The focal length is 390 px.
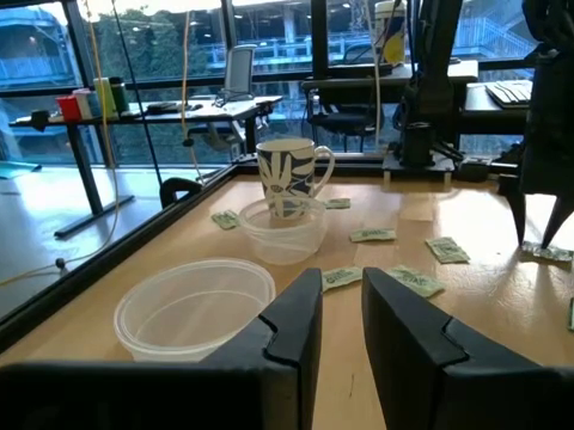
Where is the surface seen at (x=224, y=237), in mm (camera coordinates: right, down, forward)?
(-87, 31, 545)

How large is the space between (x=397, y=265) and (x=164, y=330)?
0.27 m

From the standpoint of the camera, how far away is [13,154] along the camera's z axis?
413.0cm

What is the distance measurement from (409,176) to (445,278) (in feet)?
1.09

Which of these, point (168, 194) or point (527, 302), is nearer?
point (527, 302)

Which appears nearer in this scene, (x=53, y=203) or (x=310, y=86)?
(x=310, y=86)

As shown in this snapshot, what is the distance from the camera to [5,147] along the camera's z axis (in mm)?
4117

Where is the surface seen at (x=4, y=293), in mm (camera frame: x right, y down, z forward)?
(-1487, 413, 2055)

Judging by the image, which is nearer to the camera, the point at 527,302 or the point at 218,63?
the point at 527,302

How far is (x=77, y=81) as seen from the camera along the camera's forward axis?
3.65 meters

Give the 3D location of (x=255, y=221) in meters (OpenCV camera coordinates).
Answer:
(-0.041, 0.009, 0.508)

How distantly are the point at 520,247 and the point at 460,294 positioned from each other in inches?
5.27

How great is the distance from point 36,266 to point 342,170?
2262mm

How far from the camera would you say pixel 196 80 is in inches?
133.90

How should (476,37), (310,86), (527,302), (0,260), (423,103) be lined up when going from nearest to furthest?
1. (527,302)
2. (423,103)
3. (310,86)
4. (0,260)
5. (476,37)

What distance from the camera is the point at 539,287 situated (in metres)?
0.38

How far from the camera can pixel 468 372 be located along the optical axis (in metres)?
0.05

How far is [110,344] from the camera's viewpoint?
0.35 metres

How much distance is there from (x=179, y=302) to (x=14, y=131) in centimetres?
467.2

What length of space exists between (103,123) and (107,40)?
1635mm

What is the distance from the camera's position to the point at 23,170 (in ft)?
13.96

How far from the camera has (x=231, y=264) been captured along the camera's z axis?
0.31 meters

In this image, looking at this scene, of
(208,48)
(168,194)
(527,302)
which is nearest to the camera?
(527,302)
